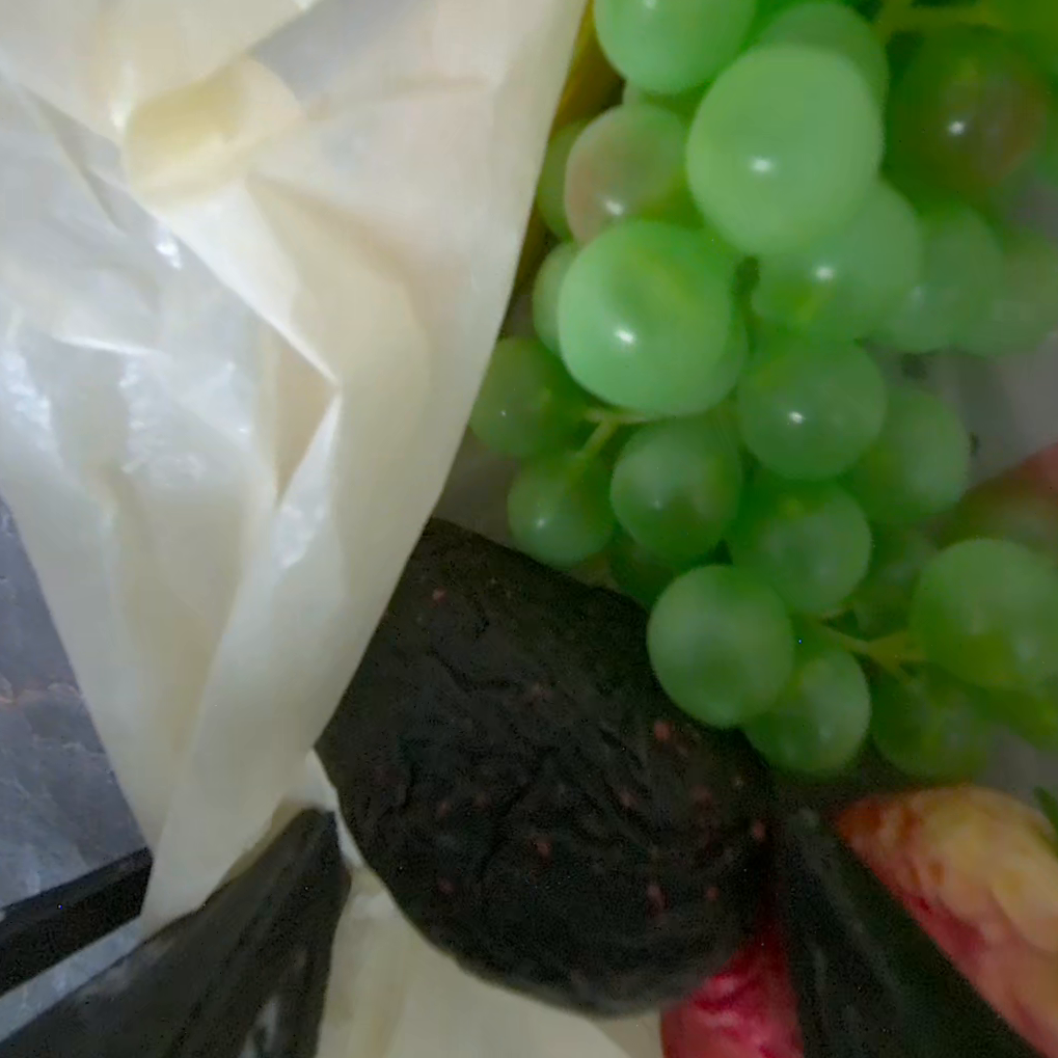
Distance (the speckled dark brown fruit at pixel column 552, row 814, the green lobed fruit at pixel column 719, row 628) ... 3.2 centimeters
object width the green lobed fruit at pixel column 719, row 628 ... 1.9 centimeters
the green lobed fruit at pixel column 719, row 628 distance to camera ... 8.8 centimeters
